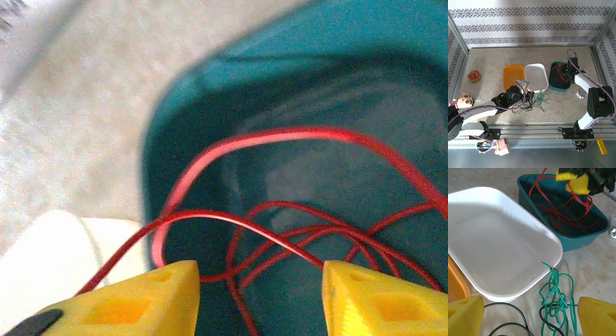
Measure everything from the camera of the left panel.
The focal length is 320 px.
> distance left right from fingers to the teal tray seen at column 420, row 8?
right: 2.3 inches
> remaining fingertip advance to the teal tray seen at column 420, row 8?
2.3 inches
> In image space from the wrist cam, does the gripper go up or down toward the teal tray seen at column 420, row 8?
up
